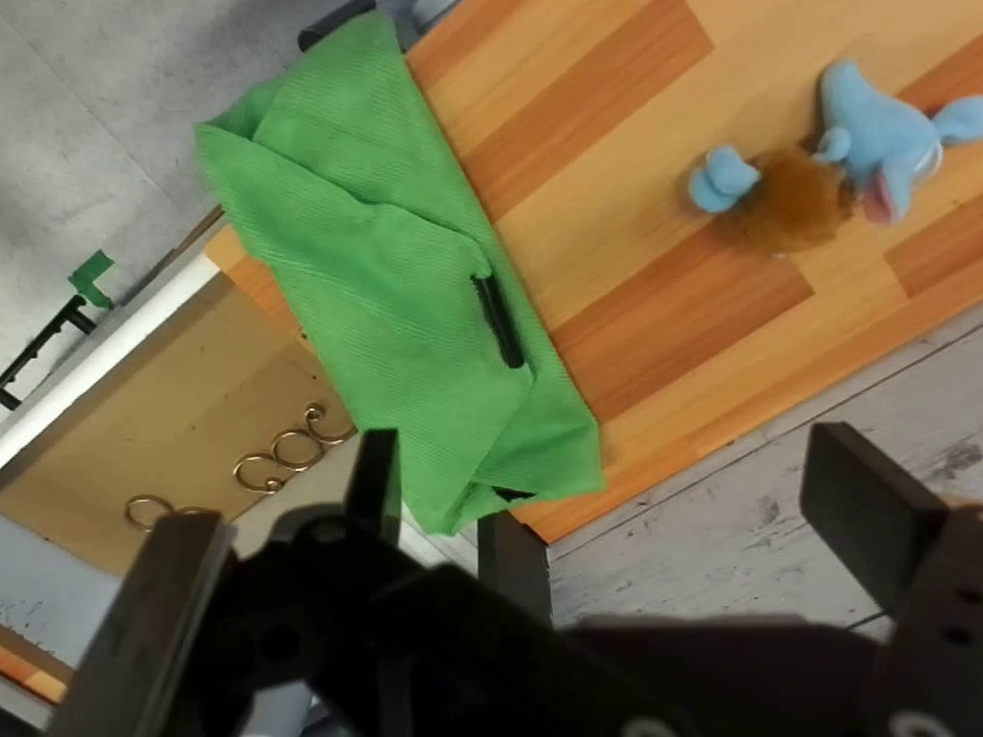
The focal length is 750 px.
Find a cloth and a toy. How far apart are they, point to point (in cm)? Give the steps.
Cloth: pixel (403, 236), depth ~ 32.1 cm
Toy: pixel (785, 204), depth ~ 29.3 cm
Offset in the image plane ~ 15.2 cm
Depth offset = 32.1 - 29.3 = 2.8 cm
Distance = sqrt(offset in the image plane**2 + depth offset**2) = sqrt(15.2**2 + 2.8**2) = 15.5 cm
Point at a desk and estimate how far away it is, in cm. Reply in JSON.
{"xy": [592, 92], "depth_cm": 29.7}
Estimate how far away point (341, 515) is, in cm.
11.8
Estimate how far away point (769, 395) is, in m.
0.37
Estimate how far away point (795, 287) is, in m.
0.34
